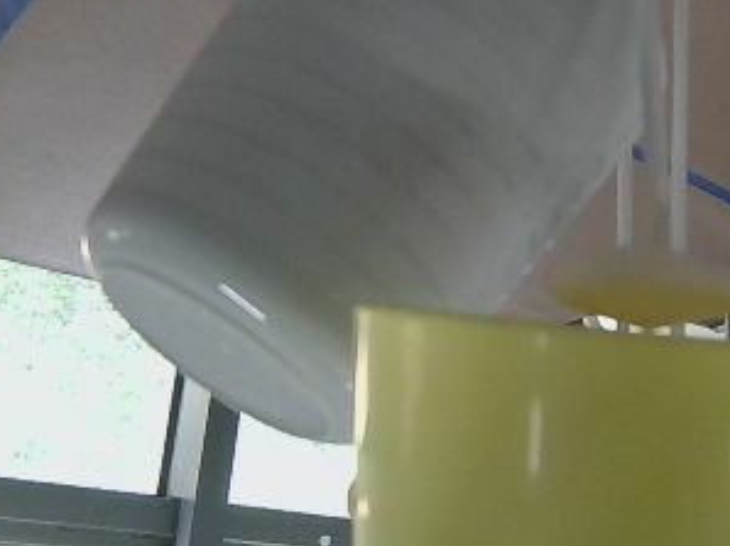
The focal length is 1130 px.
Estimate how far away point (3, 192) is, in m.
0.58
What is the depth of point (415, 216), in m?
0.17
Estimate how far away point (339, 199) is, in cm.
16.0
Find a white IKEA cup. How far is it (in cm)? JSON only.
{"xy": [410, 101], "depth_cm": 16.6}
